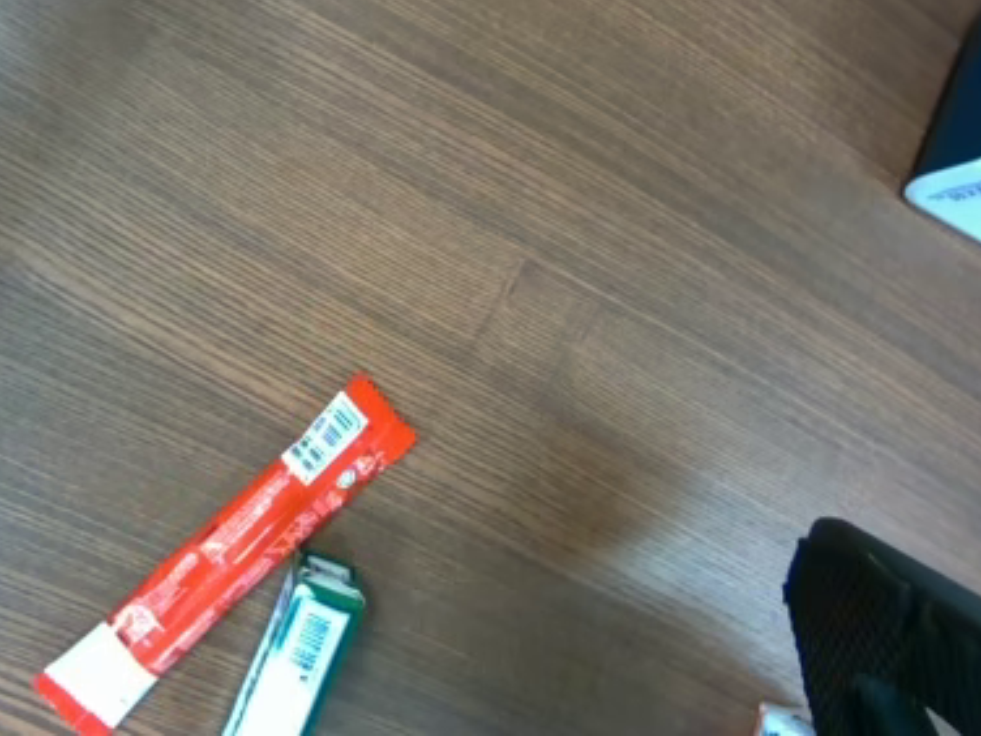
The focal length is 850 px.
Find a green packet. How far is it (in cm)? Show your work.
Location: (316, 609)
Edges: (261, 640), (334, 669)
Size in the image = sqrt((334 - 261)^2 + (669 - 640)^2) = 79 px
Actual size: about 2.8 cm
Depth = focal length * actual size / size in the image = 850 * 2.8 / 79 = 30.1 cm
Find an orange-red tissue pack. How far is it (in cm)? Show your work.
Location: (97, 679)
Edges: (201, 533), (251, 586)
Size in the image = sqrt((251 - 201)^2 + (586 - 533)^2) = 73 px
Actual size: about 2.7 cm
Depth = focal length * actual size / size in the image = 850 * 2.7 / 73 = 31.4 cm
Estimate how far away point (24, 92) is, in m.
0.29
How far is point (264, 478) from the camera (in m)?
0.31
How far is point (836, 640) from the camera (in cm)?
8.7
